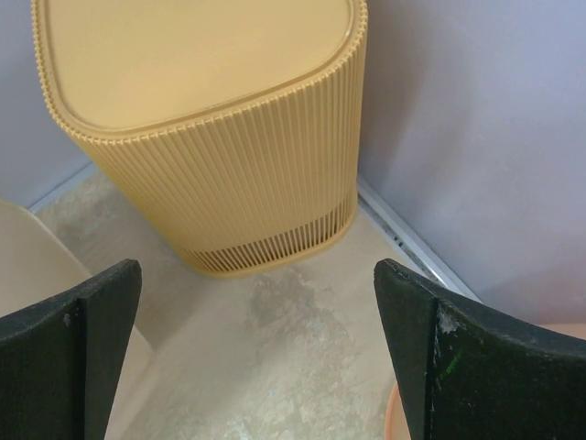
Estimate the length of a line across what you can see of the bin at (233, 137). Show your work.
Physical size: about 20.3 cm
Edges: (70, 138), (359, 138)
Size in the image = 359 - 70 = 289 px
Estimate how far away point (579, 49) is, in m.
0.226
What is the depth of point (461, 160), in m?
0.374
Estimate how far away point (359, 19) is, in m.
0.220
